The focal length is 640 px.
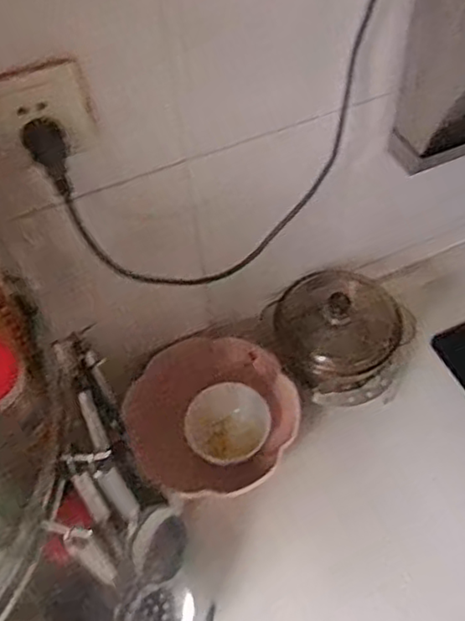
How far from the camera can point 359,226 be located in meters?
1.392

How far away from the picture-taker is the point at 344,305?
0.844 meters

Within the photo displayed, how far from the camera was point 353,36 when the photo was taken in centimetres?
60.6

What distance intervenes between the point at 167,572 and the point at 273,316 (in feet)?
1.191

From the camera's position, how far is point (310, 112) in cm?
65.1

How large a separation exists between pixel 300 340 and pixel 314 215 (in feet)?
1.917

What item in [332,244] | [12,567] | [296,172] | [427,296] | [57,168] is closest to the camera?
[12,567]

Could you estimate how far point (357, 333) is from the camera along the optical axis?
0.872 meters

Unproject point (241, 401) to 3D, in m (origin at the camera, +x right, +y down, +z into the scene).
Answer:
(0.013, 0.125, 0.880)

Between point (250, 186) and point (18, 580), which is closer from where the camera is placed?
point (18, 580)

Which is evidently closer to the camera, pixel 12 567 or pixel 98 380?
pixel 12 567

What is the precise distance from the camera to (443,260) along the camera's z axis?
114.1cm

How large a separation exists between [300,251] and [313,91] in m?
0.772

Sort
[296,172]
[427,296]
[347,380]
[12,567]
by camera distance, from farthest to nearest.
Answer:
1. [427,296]
2. [347,380]
3. [296,172]
4. [12,567]

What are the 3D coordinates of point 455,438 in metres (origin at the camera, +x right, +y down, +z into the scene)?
(0.307, 0.177, 0.879)

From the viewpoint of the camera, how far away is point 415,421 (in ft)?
2.937

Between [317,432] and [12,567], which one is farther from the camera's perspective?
[317,432]

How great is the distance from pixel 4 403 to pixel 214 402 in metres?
0.456

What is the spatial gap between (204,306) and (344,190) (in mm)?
575

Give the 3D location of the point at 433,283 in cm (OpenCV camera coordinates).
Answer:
(36.8, -4.9, 116.1)

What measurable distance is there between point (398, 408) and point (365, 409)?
0.152 feet

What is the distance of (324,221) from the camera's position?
1392 mm

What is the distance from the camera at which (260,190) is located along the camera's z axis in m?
0.713
